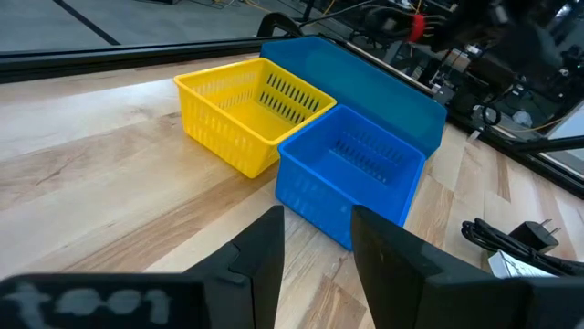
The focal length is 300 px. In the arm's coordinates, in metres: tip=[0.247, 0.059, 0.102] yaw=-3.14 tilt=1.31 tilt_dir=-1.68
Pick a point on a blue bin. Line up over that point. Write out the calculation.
Blue bin: at (349, 165)
Going straight down, the gripper lands: below the image
Offset right in the image ≈ 0.099 m
Offset up in the image ≈ 0.212 m
Image right, in the arm's axes = (cos(yaw), sin(yaw)) = (cos(-3.14), sin(-3.14)) = (-1.000, -0.002)
Image up, in the arm's axes = (-sin(yaw), cos(yaw)) = (0.002, -1.000)
Move = offset right * image right + offset up * image up = 0.099 * (-1.000, -0.002) + 0.212 * (0.002, -1.000) = (-0.099, -0.212) m
New position = tip + move = (0.247, 0.059) + (-0.099, -0.212) = (0.148, -0.153) m
Length of the move = sqrt((-0.099)^2 + (-0.212)^2) = 0.234 m
Already lined up (within 0.02 m)? 0.234 >= 0.02, so no
